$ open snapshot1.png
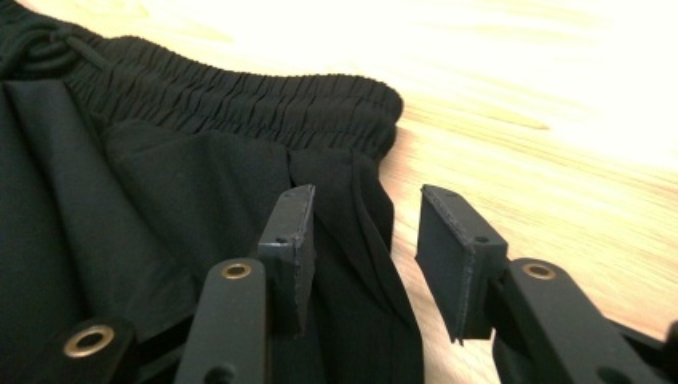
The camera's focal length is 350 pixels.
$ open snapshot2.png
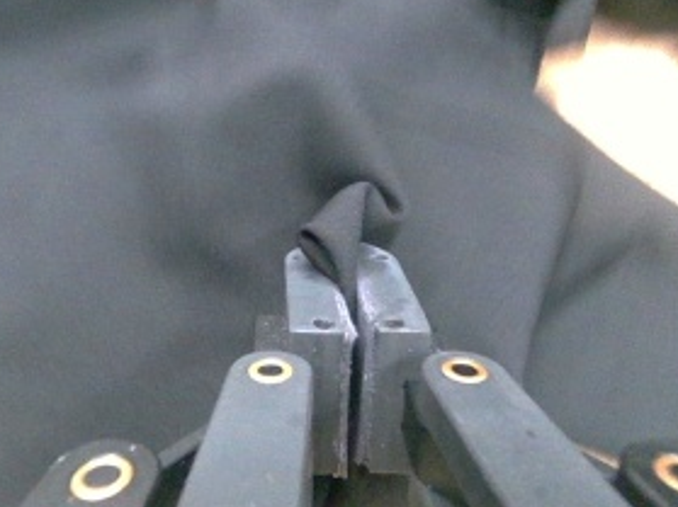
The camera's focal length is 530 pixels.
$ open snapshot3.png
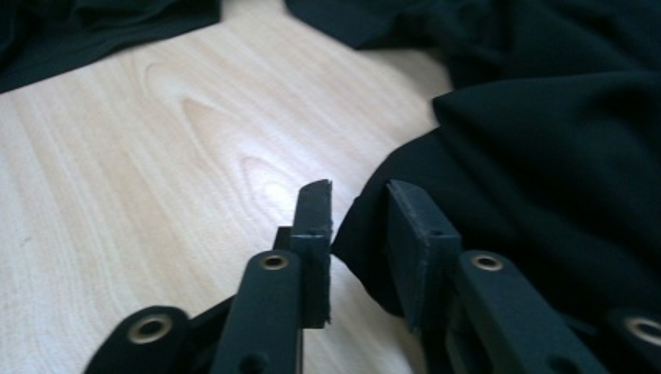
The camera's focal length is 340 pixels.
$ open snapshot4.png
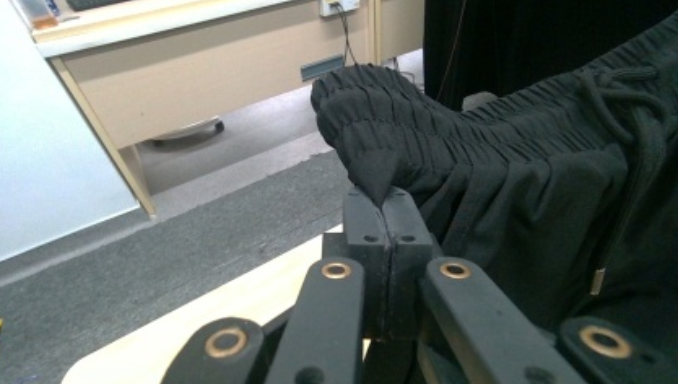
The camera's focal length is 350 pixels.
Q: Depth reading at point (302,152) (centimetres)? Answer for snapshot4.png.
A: 167.8 centimetres
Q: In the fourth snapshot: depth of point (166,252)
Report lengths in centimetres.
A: 128.6 centimetres
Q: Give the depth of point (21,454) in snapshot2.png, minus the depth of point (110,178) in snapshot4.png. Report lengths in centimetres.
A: -111.4 centimetres
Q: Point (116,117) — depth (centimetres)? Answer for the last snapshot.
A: 121.0 centimetres
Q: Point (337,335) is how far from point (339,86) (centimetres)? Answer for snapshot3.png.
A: 21.1 centimetres
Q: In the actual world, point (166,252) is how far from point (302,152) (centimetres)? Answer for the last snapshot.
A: 72.9 centimetres
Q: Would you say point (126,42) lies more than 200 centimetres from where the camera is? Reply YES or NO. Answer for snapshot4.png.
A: NO
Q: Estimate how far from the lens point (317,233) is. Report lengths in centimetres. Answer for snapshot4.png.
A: 128.7 centimetres
